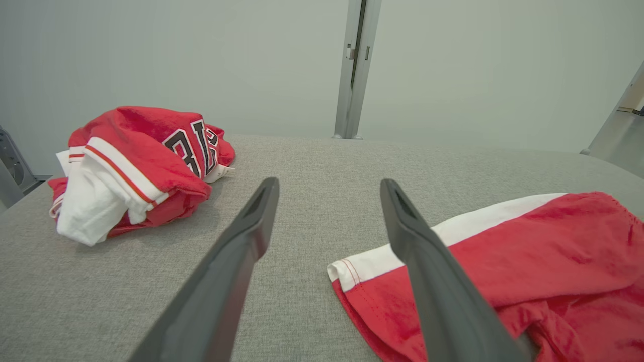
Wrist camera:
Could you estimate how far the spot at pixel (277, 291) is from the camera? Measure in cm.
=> 19.4 cm
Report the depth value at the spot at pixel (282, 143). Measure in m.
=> 0.419 m
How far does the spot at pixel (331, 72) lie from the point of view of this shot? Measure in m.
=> 0.670 m
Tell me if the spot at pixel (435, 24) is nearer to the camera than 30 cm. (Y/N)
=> N
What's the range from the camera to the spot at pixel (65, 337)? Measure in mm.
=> 154 mm
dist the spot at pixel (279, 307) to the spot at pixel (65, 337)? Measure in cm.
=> 14.7 cm
